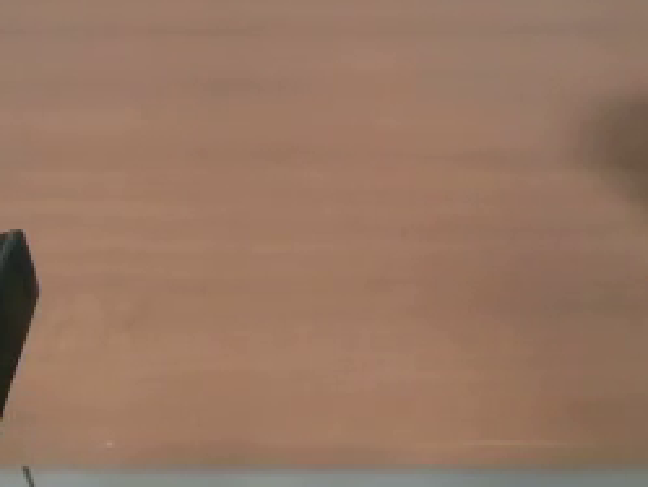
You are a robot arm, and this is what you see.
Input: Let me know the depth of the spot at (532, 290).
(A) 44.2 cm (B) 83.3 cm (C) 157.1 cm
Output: A
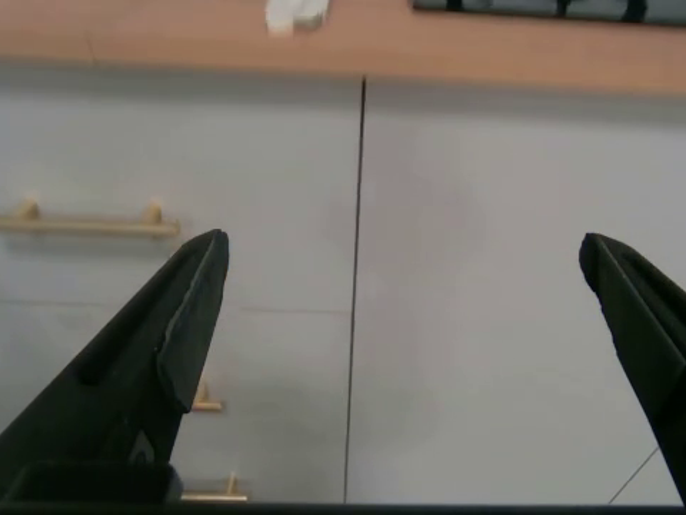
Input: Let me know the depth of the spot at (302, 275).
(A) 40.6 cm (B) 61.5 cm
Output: A
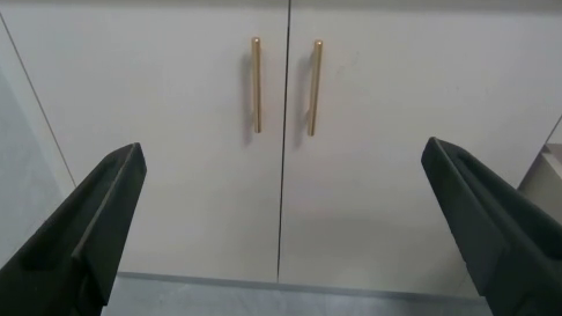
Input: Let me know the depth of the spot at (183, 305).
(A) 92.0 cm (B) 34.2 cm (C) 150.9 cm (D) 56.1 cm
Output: A
